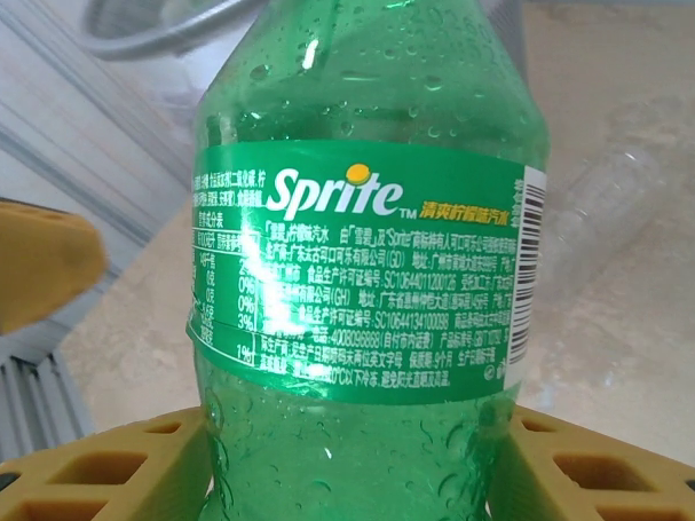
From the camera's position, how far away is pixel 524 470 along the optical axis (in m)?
0.07

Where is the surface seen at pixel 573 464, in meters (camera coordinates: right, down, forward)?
(0.035, 0.032, 0.070)

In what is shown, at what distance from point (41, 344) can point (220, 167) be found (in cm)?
76.4

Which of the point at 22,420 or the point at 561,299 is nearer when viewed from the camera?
the point at 561,299

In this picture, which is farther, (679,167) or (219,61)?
(679,167)

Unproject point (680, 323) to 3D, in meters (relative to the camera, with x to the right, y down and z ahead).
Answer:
(0.222, 0.042, 0.297)

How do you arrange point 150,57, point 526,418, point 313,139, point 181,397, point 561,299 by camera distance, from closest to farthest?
1. point 313,139
2. point 526,418
3. point 150,57
4. point 561,299
5. point 181,397

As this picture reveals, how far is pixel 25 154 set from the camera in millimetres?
569

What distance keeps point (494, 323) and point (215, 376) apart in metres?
0.04

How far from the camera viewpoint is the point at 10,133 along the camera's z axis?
1.808 feet

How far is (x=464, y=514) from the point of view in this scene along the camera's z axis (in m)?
0.07

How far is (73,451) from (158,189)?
0.69 meters

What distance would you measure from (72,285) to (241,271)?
0.16 m

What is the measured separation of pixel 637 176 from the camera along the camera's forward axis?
1.009 feet

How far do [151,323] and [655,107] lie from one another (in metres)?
0.57

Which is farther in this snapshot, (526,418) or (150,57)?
(150,57)

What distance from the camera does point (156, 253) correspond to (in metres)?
0.62

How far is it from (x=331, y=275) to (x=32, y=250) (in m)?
0.18

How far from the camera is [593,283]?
1.104 feet

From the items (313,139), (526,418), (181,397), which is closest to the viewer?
(313,139)

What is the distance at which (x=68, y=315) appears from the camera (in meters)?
0.68

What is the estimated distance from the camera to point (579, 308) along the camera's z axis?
0.33m

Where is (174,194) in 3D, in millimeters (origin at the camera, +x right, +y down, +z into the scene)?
(-274, -105, 714)
